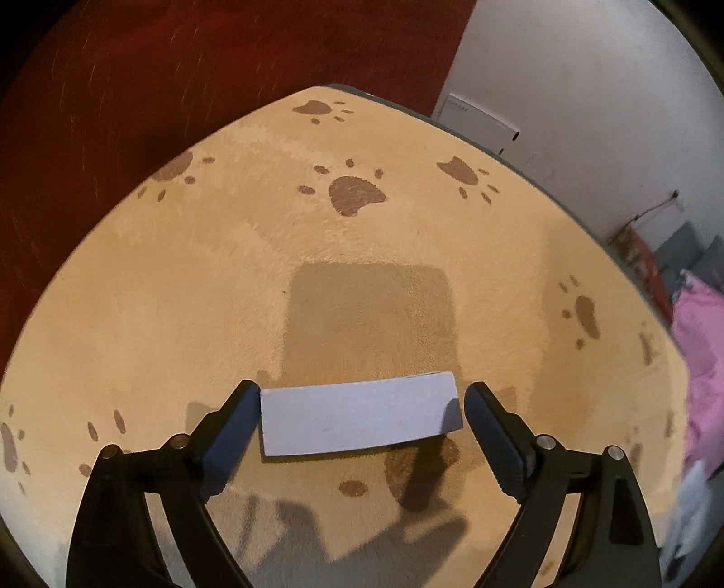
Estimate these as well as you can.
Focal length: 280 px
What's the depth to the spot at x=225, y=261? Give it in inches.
5.8
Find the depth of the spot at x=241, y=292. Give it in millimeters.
141
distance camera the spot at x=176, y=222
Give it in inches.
6.0
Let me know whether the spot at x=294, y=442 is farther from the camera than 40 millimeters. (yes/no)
Yes
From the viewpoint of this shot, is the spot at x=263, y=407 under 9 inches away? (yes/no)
Yes
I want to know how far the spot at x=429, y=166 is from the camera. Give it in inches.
8.7
